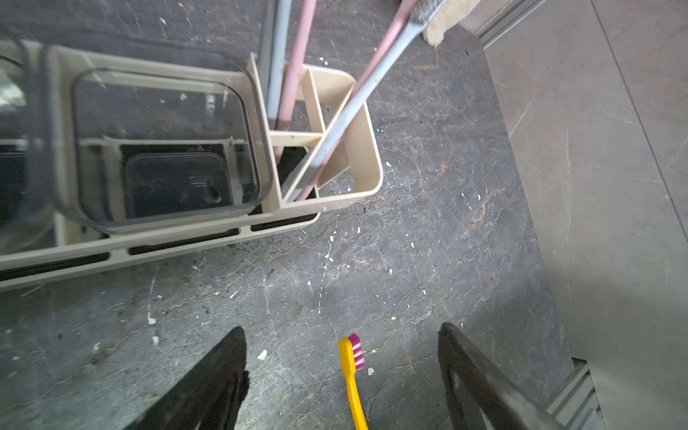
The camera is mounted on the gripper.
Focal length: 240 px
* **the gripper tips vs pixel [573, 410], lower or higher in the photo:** higher
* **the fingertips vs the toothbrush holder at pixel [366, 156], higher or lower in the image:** lower
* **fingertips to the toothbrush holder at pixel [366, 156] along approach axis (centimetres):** 10
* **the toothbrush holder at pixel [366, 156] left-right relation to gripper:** right
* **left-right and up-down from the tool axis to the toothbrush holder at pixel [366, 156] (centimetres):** right 2, up 4
